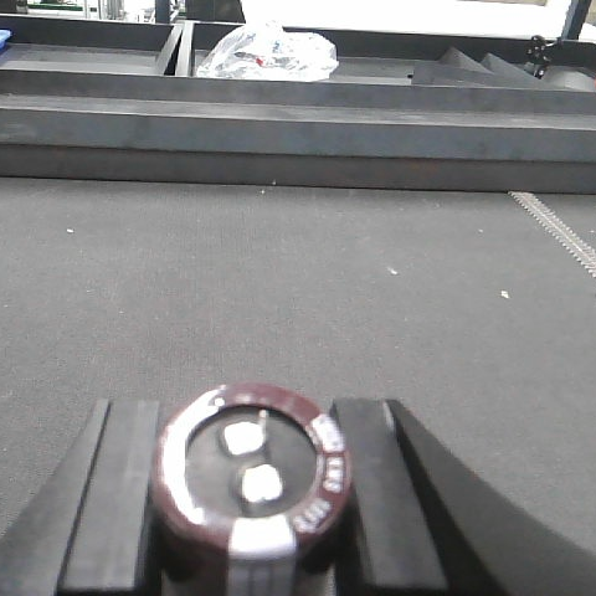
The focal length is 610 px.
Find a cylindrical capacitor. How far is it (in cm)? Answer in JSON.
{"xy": [252, 477], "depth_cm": 9.0}
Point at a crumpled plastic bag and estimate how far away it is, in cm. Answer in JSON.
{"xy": [265, 52], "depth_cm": 133.5}
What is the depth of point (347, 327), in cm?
50.9
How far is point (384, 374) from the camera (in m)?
0.46
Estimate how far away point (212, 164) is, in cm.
71.4
